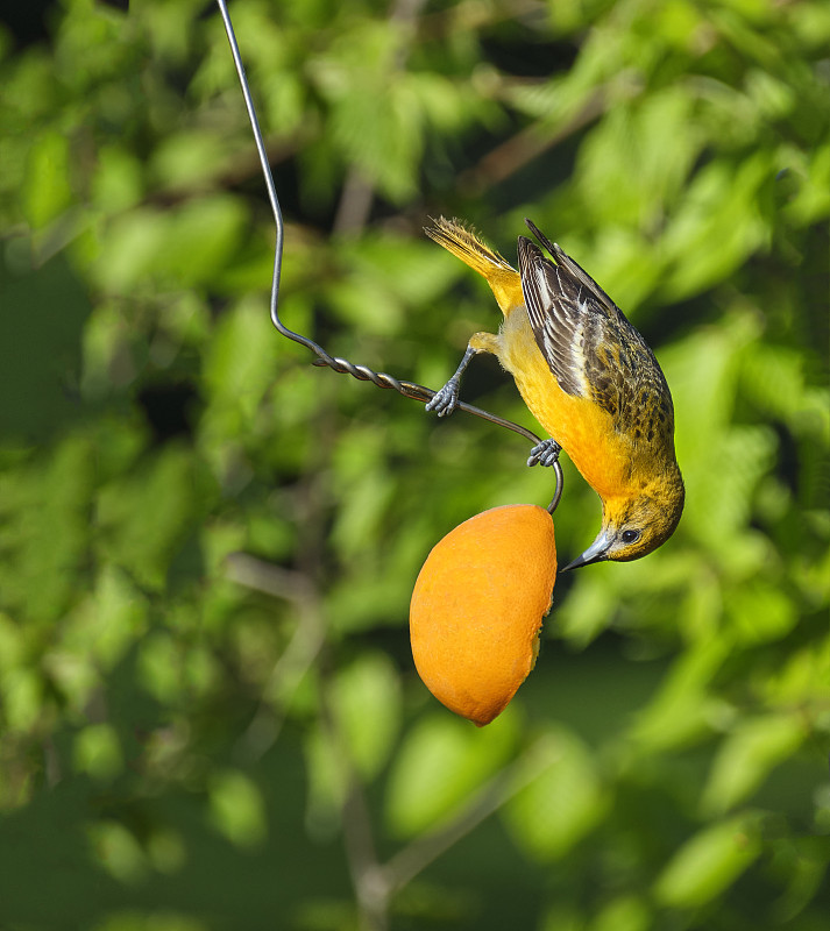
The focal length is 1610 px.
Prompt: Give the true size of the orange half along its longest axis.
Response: 3.1 in.

